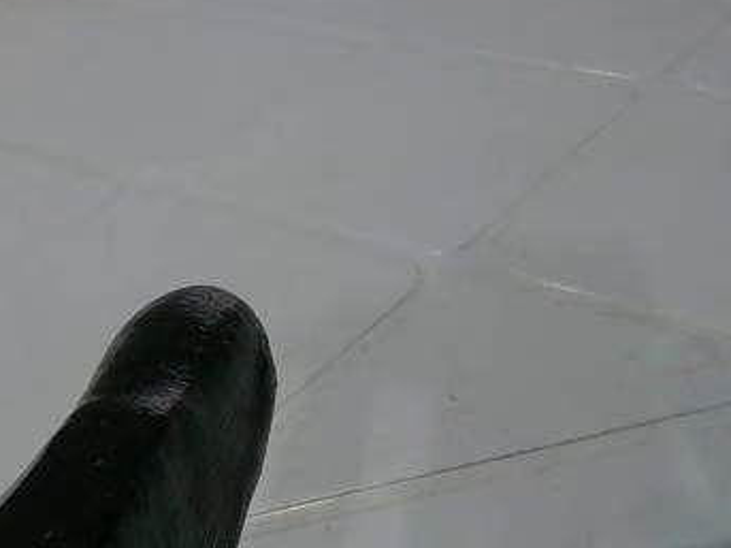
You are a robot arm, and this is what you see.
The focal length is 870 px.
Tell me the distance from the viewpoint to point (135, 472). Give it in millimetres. Maybe 69mm.
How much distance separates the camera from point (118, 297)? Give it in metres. The depth is 0.252m.
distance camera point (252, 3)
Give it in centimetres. Looks like 40.8cm.
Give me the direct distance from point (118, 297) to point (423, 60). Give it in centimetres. About 15.0cm.
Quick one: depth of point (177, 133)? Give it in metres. I'd estimate 0.321m.
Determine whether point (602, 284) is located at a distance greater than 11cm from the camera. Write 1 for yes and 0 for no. 1
